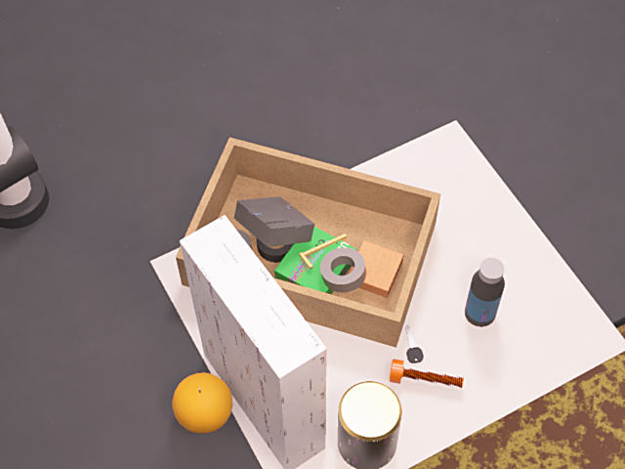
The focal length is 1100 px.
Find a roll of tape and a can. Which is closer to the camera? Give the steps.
Roll of tape: at (342, 259), depth: about 144.7 cm
Can: at (368, 425), depth: about 126.0 cm
Comparison: 126.0 < 144.7
Answer: can
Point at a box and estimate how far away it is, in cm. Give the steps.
Location: (273, 221)
Endpoints: (241, 224), (308, 218)
Apparent size = sqrt((308 - 241)^2 + (224 - 218)^2) = 67 px
Real size: about 8.9 cm
Distance = focal length * real size / apparent size = 1100 * 8.9 / 67 = 146.1 cm
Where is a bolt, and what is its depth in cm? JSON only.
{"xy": [421, 375], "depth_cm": 139.0}
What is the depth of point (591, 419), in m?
2.22
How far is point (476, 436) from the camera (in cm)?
220.4
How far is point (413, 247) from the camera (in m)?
1.50
